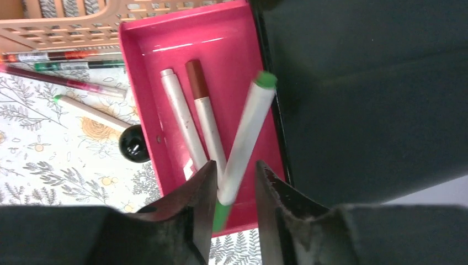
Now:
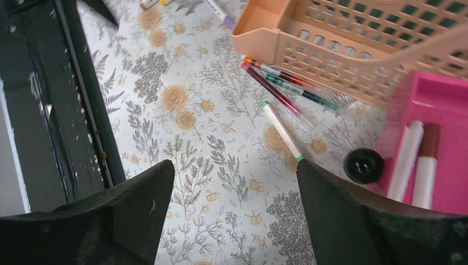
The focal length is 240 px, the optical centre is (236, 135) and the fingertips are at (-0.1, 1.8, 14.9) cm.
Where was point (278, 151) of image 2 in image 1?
[107, 137]
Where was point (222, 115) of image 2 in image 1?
[22, 136]
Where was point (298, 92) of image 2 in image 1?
[84, 67]
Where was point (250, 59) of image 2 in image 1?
[1, 58]
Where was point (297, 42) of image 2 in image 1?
[12, 24]
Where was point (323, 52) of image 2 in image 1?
[49, 24]
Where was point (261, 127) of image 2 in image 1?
[73, 124]
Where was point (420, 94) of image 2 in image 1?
[153, 40]
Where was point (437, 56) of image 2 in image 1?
out of view
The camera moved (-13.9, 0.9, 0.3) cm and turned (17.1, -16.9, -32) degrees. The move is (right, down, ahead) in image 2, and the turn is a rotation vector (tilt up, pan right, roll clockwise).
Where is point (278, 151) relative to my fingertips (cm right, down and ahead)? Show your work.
Match in image 1: (107, 137)
Lens distortion: small
Corrected for the turn = (107, 137) rotated by (-17.1, 16.9, 32) degrees = (182, 158)
Disparity in x = 182 - 278 = -96 px
Pixels from centre = 182 - 236 = -54 px
Depth = (focal length · move right - pixels from centre · move ahead) / disparity = (240 · (-13.9) - (-54) · 0.3) / (-96) = (-3336 - (-16.2)) / (-96) = -3319.8 / (-96) = 34.6 cm
Right of the camera ≈ 6.2 cm
Down from the camera ≈ 2.4 cm
Offset = (right, down, depth) - fingertips = (6.2, 2.4, 34.6) - (-0.1, 1.8, 14.9) = (6.3, 0.6, 19.7) cm
Would closing now pinch that exact spot? no
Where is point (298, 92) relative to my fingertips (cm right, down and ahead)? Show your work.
Match in image 1: (84, 67)
Lens distortion: small
Corrected for the turn = (84, 67) rotated by (-17.1, 16.9, 32) degrees = (203, 100)
Disparity in x = 203 - 298 = -95 px
Pixels from centre = 203 - 236 = -33 px
Depth = (focal length · move right - pixels from centre · move ahead) / disparity = (240 · (-13.9) - (-33) · 0.3) / (-95) = (-3336 - (-9.9)) / (-95) = -3326.1 / (-95) = 35.0 cm
Right of the camera = (x - centre x) · depth / focal length = (298 - 236) · 35.0 / 240 = 9.0 cm
Down from the camera = (y - centre y) · depth / focal length = (92 - 135) · 35.0 / 240 = -6.3 cm
Offset = (right, down, depth) - fingertips = (9.0, -6.3, 35.0) - (-0.1, 1.8, 14.9) = (9.1, -8.1, 20.1) cm
Would closing now pinch that exact spot? no
